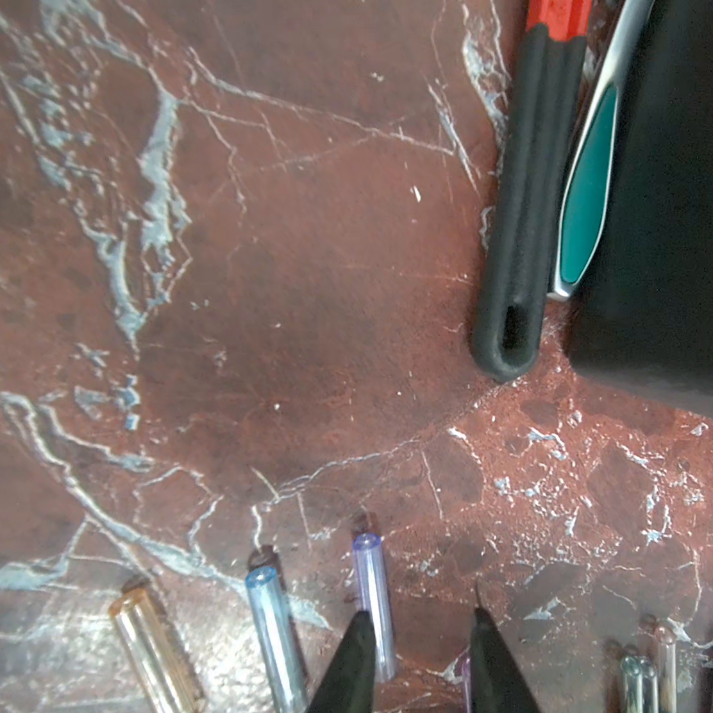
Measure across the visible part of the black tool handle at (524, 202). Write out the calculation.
True size: about 2.1 cm
Edge pixels: (497, 198), (559, 208)
Size in pixels = sqrt((559 - 497)^2 + (208 - 198)^2) = 63 px
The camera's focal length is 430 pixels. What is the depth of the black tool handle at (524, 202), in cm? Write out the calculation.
Depth = focal length * true size / size in pixels = 430 * 2.1 / 63 = 14.3 cm
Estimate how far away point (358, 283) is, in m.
0.143
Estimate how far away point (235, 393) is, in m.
0.134
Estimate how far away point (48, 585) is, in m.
0.123
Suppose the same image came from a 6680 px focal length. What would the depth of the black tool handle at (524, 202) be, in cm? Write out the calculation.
Depth = focal length * true size / size in pixels = 6680 * 2.1 / 63 = 222.7 cm
